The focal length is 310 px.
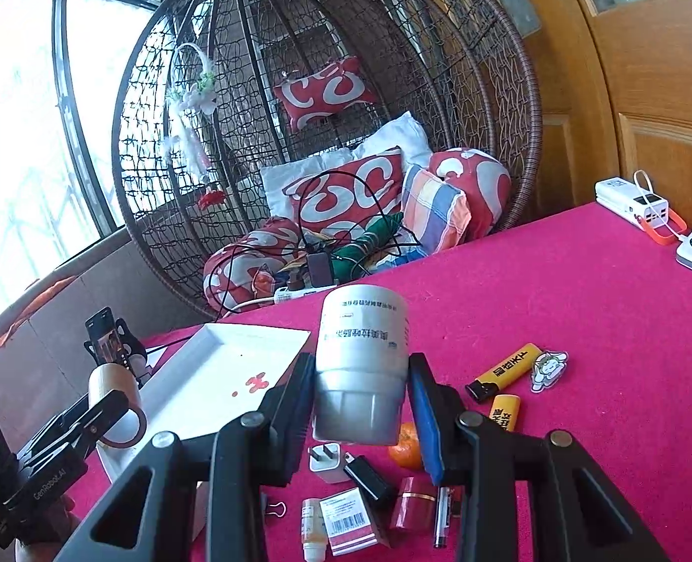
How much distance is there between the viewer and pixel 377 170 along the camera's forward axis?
87.6cm

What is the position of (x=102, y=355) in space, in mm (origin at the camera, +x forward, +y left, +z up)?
(433, 463, -140)

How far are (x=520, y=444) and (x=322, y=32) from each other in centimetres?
116.2

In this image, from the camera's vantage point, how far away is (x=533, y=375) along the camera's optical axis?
22.2 cm

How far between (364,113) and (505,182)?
69.3 centimetres

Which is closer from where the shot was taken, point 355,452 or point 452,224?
point 355,452

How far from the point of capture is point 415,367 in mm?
105

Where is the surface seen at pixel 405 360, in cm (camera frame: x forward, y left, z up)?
(10.9, -2.2, -2.9)

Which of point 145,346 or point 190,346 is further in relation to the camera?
point 145,346

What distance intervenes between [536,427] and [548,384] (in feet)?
0.141

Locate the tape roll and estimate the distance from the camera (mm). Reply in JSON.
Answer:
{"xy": [112, 376], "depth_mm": 178}

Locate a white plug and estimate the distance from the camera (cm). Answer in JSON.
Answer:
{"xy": [327, 462], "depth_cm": 21.7}

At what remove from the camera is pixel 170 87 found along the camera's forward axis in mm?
628

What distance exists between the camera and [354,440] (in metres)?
0.095

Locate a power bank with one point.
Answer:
(632, 203)

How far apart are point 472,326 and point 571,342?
0.116 m

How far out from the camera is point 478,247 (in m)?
0.458

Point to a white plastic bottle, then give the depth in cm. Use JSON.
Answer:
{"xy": [362, 367], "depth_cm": 10.1}

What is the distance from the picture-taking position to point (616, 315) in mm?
226

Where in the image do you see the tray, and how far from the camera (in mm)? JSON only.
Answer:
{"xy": [215, 372], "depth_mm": 435}

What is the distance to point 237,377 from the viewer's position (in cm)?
40.5
